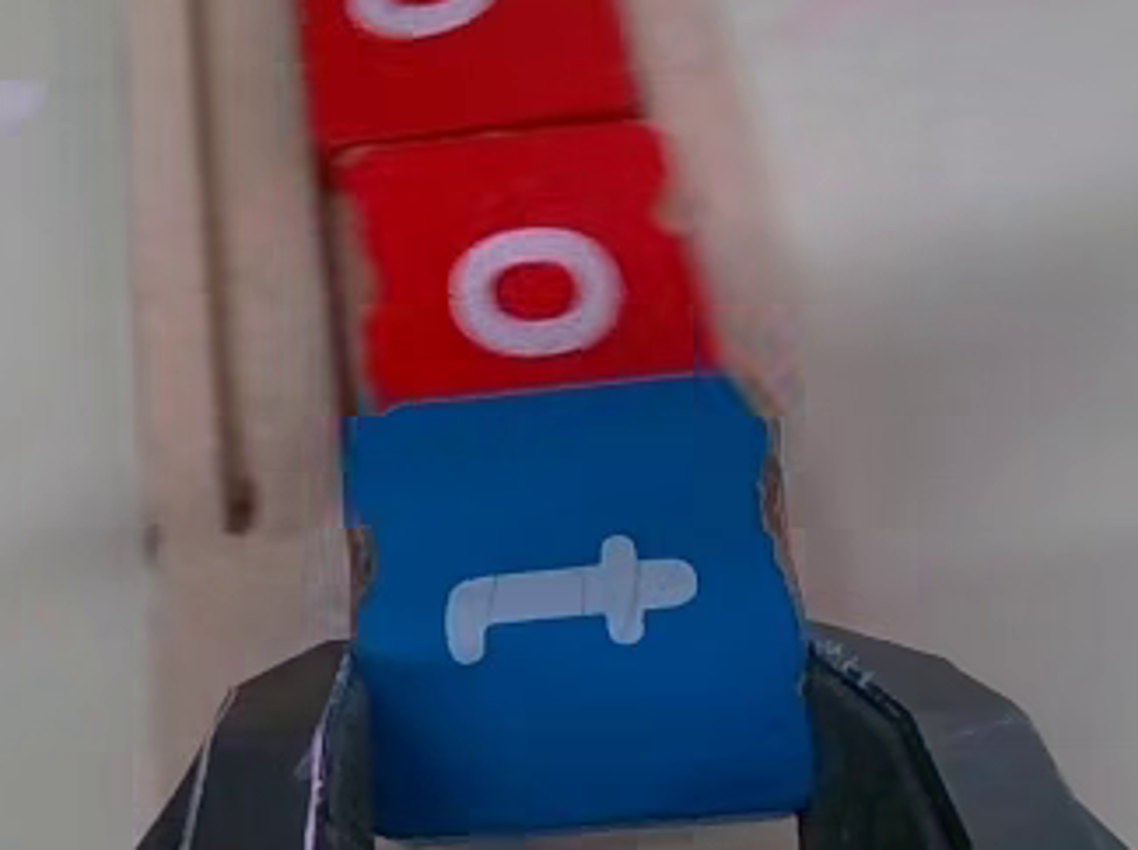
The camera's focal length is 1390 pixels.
Suppose a person claims the blue block at (526, 715) is farther from the lens than the red block at (456, 8). Is that person right or wrong?
Wrong
If a fog effect that thickens with distance were added to this image, which of the red block at (456, 8) or the blue block at (526, 715) would look more washed out?
The red block
